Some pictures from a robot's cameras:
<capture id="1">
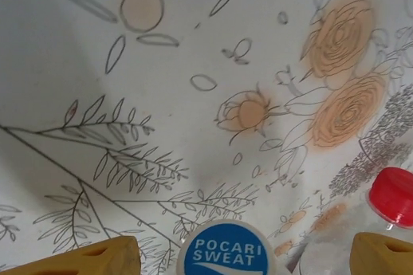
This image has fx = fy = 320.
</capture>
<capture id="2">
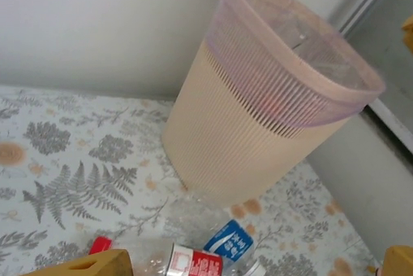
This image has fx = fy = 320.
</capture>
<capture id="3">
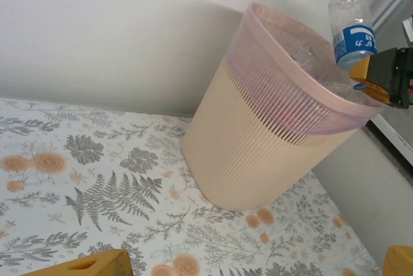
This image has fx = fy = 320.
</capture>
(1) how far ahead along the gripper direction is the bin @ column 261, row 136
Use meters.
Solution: 0.362m.
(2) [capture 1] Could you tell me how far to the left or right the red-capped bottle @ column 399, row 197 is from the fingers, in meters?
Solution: Right by 0.083m.
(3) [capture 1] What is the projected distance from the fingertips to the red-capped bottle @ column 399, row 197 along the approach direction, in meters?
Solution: 0.065m.
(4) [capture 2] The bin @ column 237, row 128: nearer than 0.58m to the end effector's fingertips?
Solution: Yes.
